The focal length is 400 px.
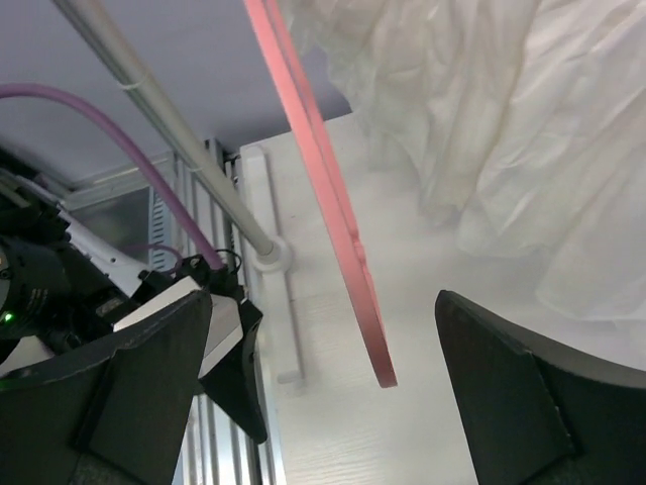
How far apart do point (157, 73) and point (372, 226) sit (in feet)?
1.20

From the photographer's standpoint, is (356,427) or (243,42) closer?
(356,427)

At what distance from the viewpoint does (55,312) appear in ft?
0.74

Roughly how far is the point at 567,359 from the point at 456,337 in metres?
0.05

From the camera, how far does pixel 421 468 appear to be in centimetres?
44.8

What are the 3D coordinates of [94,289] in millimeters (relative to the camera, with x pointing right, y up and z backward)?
(-154, -28, -259)

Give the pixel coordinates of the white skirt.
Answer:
(505, 131)

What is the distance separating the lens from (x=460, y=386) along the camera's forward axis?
0.404 feet

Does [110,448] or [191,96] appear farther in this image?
[191,96]

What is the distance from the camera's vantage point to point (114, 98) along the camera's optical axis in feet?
1.85

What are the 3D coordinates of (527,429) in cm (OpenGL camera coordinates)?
(4.2, -3.8, -8.2)

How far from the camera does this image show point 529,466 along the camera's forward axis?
0.08 meters

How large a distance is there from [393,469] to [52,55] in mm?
650

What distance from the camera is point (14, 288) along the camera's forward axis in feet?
0.62

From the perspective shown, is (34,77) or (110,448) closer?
(110,448)

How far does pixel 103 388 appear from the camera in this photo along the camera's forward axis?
3.06 inches

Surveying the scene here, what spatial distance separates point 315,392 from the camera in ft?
1.64

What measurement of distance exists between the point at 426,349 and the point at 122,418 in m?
0.45
